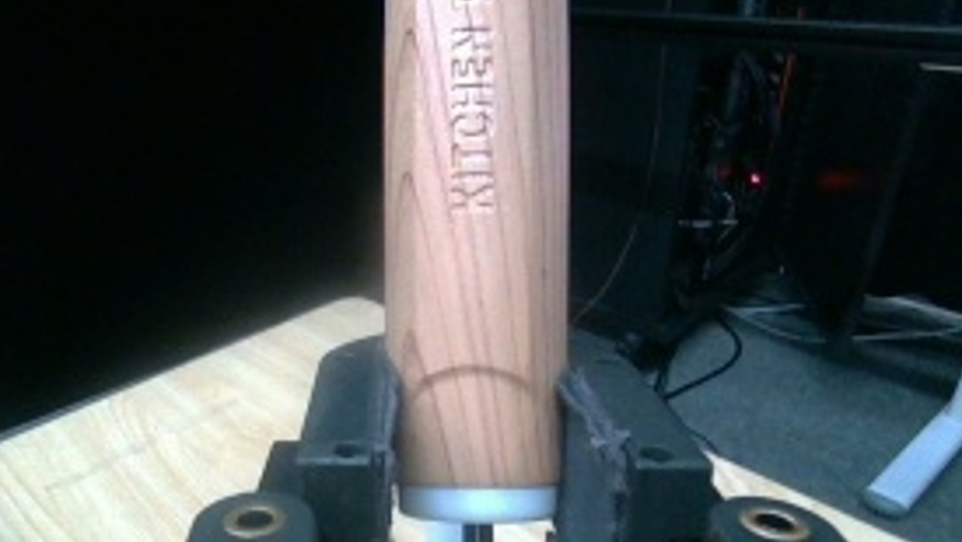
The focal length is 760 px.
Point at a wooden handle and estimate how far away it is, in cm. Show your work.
Position in the image: (474, 1)
Endpoints: (386, 220), (564, 220)
Size in pixels = 564 − 386 = 178 px
Physical size ≈ 2.3 cm
Distance from the camera = focal length × physical size ÷ size in pixels = 760 × 2.3 ÷ 178 = 9.8 cm
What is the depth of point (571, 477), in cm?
9.3
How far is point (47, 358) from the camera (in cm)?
115.7
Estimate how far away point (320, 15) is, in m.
1.310
